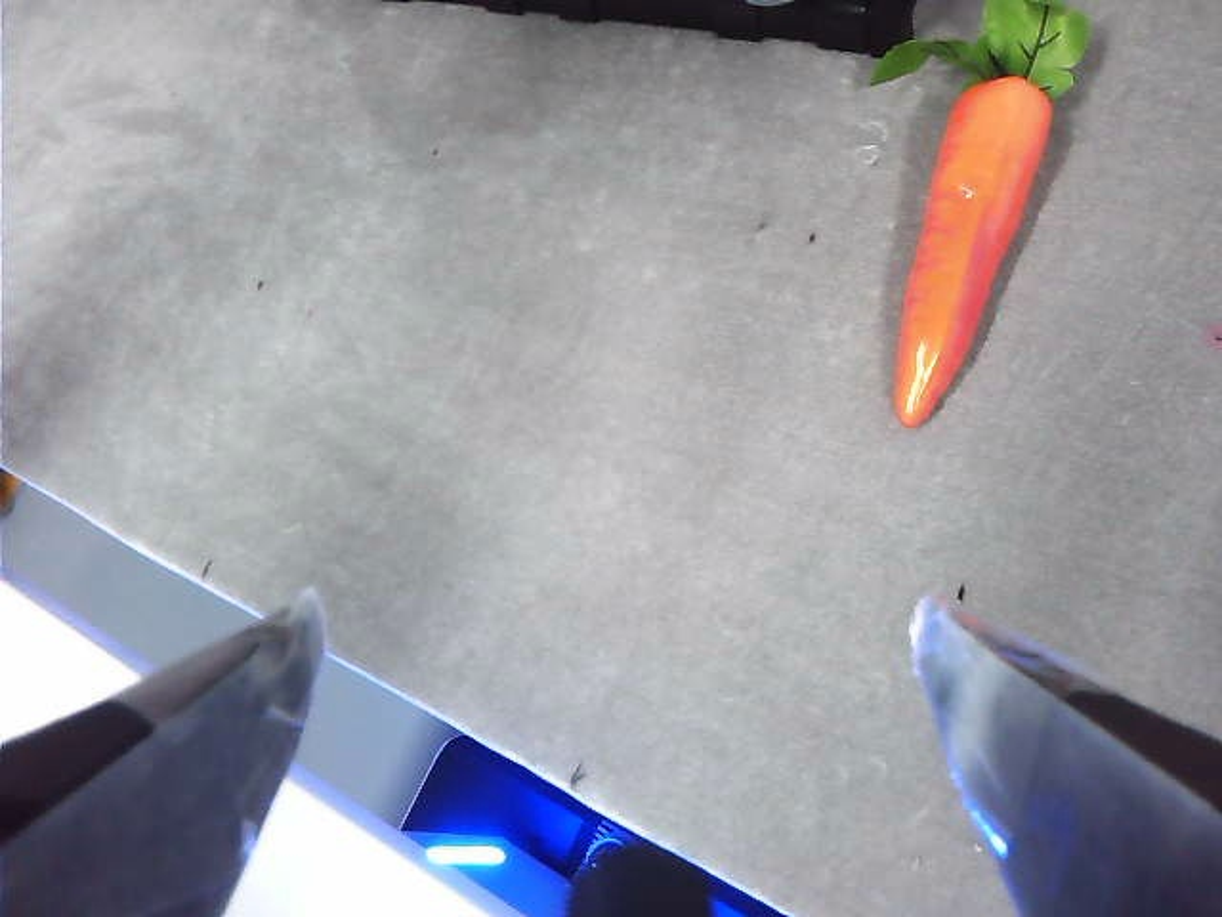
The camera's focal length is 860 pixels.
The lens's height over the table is 338 millimeters.
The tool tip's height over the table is 210 millimeters.
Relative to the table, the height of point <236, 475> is 0 millimeters.
